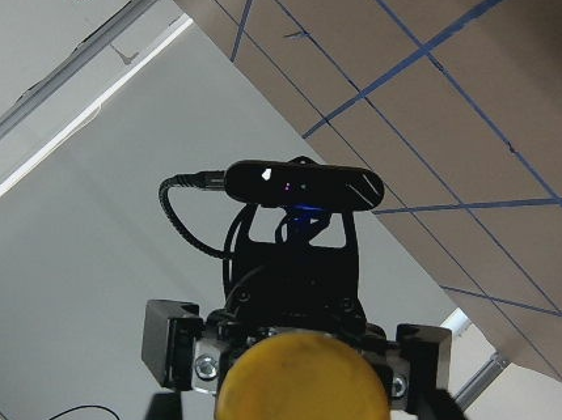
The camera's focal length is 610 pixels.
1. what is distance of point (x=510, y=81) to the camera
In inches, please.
24.7 inches
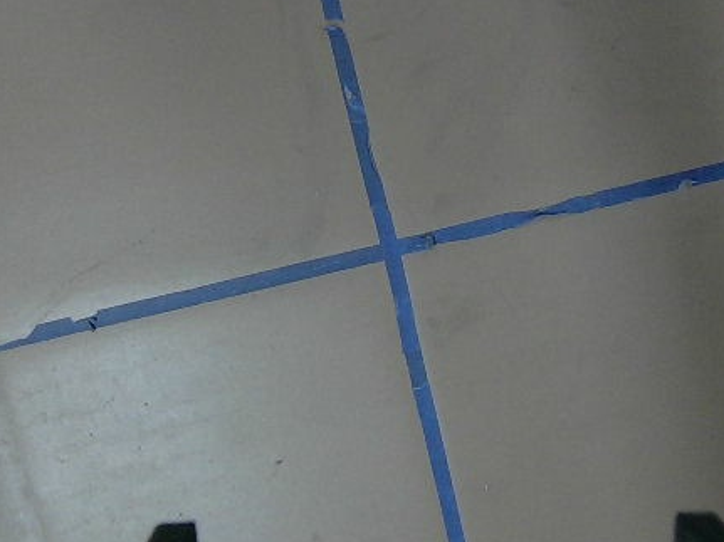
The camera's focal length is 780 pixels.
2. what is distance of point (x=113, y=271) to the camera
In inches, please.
18.1 inches
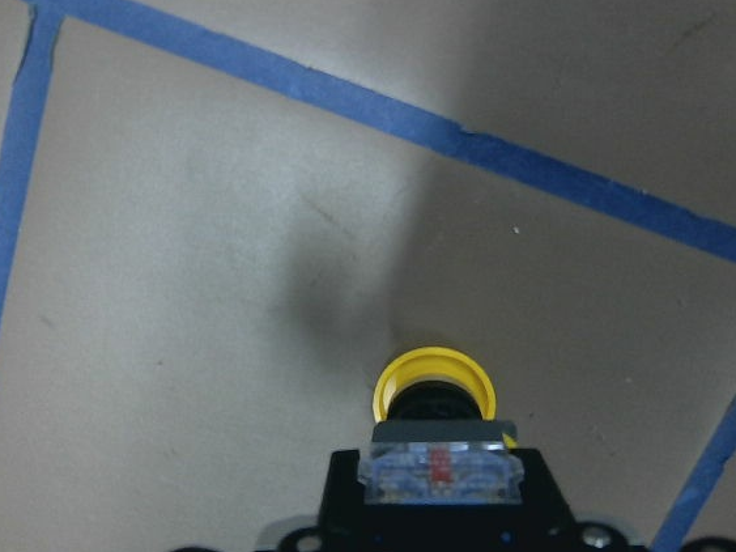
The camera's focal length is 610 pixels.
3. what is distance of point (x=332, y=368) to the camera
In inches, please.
7.8 inches
